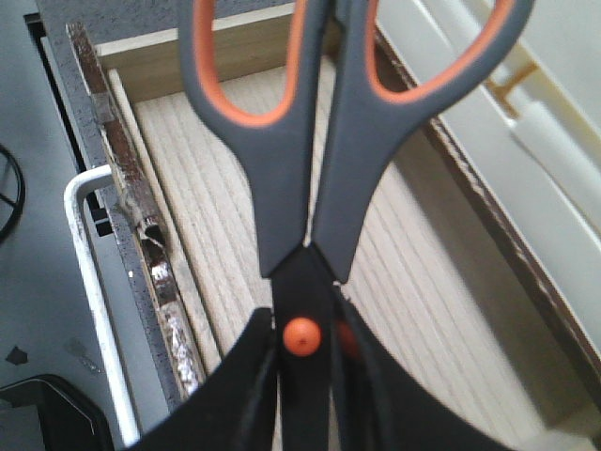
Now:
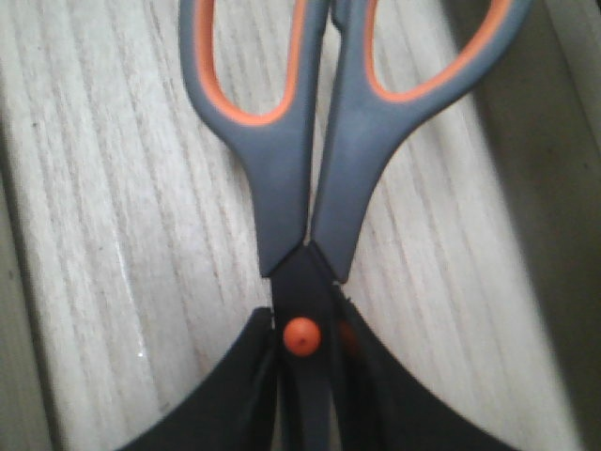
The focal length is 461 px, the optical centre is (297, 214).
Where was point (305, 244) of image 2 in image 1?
moved
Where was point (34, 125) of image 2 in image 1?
[191, 225]
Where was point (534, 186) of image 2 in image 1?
[448, 219]
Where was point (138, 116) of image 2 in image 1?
[238, 214]
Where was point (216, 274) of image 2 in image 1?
hidden
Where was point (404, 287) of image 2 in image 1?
[387, 280]
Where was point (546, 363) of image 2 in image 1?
[474, 310]
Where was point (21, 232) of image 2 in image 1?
[194, 274]
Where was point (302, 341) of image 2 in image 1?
moved
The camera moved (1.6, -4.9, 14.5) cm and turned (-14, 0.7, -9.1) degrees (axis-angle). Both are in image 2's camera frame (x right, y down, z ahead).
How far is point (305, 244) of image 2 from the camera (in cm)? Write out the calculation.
In image 1: it moved, so can't triangulate
Depth ≈ 11.8 cm
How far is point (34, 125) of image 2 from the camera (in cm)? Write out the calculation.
In image 1: (191, 225)
Lens distortion: small
Corrected for the turn = (191, 225) rotated by (14, -0.7, 9.1) degrees = (191, 93)
Shift in x = 191 - 34 = 157 px
Pixels from centre = 191 - 297 = -106 px
Depth = (focal length * move right - pixels from centre * move ahead) / shift = (461 * 1.6 - (-106) * 14.5) / 157 = (737.6 - (-1537)) / 157 = 2274.6 / 157 = 14.5 cm
